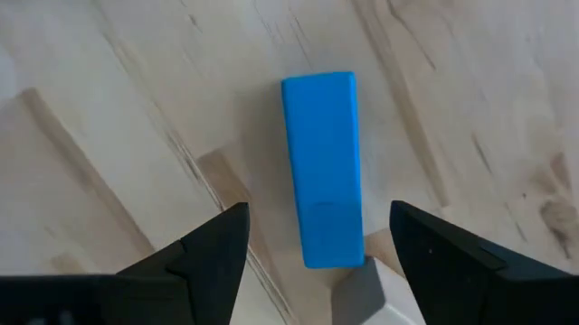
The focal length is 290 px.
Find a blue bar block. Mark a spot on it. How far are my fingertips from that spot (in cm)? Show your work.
Where the fingertips would meet: pixel (322, 213), depth ≈ 10.9 cm
Blue bar block: pixel (318, 95), depth ≈ 9.3 cm
Forward = object depth - fingertip depth = 9.3 - 10.9 = -1.6 cm
Right of the fingertips ≈ -0.3 cm
Down from the fingertips ≈ -4.0 cm
Total distance = √(forward² + right² + down²) = √((-1.6)² + (-0.3)² + (-4.0)²) = 4.3 cm
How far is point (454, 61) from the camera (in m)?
0.10
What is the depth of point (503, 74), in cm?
10.3
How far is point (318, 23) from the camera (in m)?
0.10
